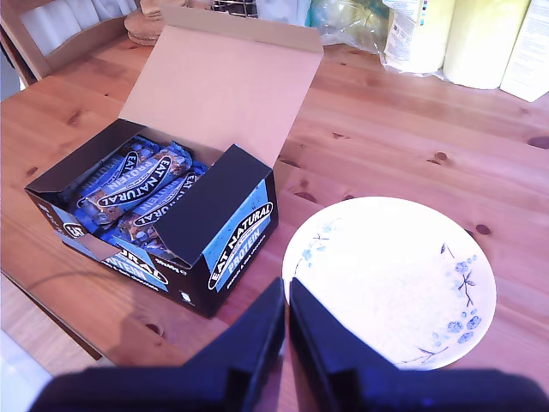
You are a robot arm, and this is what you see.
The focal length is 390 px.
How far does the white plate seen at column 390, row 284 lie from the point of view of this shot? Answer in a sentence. From the viewpoint of this photo, the white plate seen at column 390, row 284 is 39.1 cm away.
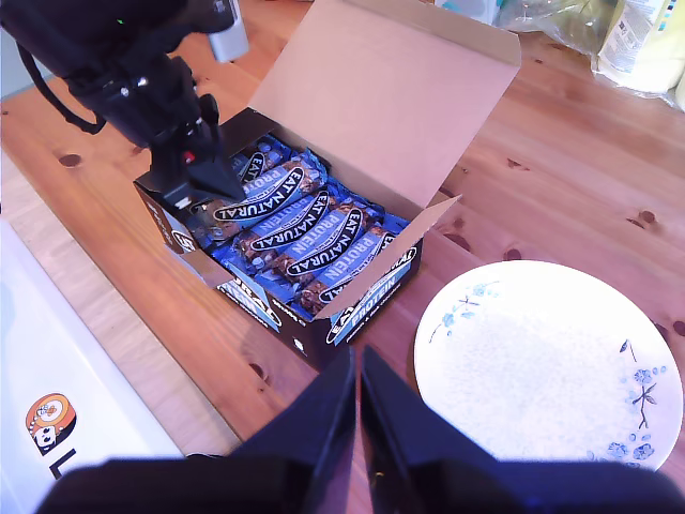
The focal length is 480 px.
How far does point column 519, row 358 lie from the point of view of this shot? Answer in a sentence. From the viewpoint of this photo, point column 519, row 358 is 40.4 cm away.
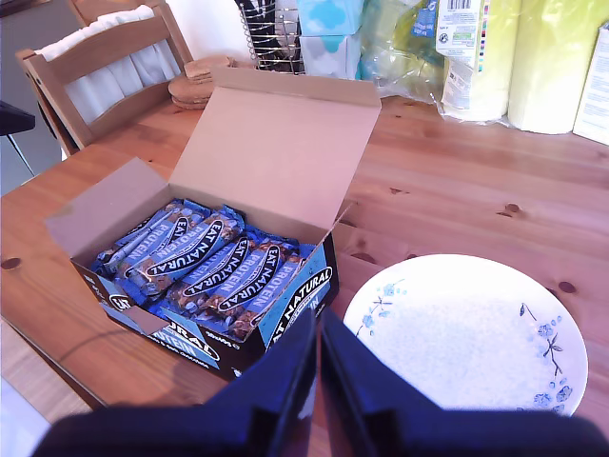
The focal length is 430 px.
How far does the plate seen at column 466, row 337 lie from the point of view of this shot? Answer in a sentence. From the viewpoint of this photo, the plate seen at column 466, row 337 is 39.8 cm away.
